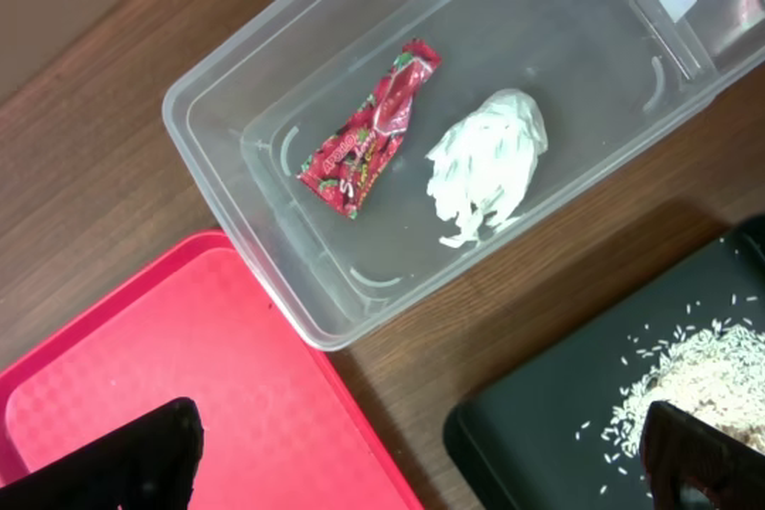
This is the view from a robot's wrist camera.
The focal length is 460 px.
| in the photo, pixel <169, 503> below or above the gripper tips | Below |
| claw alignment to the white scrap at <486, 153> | 4.4 cm right, 0.2 cm up |
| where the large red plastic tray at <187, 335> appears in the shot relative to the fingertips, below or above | Above |
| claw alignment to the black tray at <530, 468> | 8.0 cm right, 21.5 cm down |
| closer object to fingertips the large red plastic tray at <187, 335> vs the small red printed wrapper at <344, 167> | The small red printed wrapper |
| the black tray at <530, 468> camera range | 34.0 cm |
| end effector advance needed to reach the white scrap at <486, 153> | 24.6 cm |
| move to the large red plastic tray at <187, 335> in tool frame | 19.2 cm left, 14.5 cm down, 24.0 cm forward |
